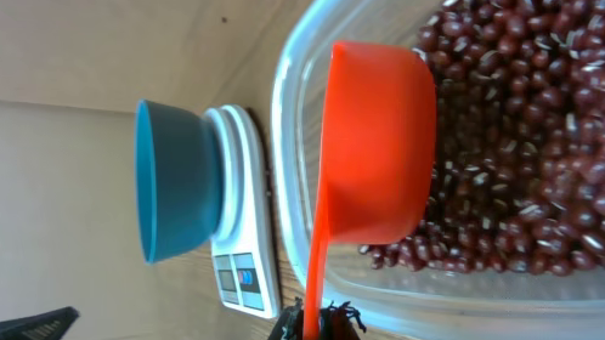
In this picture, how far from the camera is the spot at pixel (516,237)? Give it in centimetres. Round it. Looks like 12 centimetres.
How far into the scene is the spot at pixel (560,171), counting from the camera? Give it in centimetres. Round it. The spot at pixel (560,171) sits about 11 centimetres away.
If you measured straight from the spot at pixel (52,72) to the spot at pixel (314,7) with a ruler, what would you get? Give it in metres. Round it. Around 0.89 metres.
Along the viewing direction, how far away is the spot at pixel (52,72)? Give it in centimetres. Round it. 85 centimetres or so.
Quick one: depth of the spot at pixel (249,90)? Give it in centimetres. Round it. I'd estimate 43 centimetres.
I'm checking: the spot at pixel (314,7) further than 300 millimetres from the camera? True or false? false
